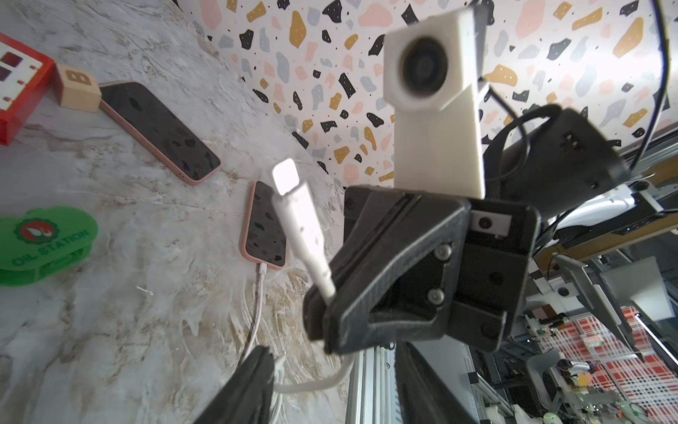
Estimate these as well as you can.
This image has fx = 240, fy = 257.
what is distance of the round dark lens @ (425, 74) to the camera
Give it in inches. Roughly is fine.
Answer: It's 4 inches away.
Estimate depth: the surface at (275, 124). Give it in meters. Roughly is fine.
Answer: About 0.59 meters.
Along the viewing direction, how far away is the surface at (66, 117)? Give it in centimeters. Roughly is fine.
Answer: About 26 centimeters from the camera.
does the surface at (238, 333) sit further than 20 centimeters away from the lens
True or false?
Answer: True
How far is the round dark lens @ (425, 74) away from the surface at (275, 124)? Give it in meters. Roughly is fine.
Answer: roughly 0.54 meters
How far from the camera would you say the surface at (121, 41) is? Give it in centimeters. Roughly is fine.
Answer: 36 centimeters.
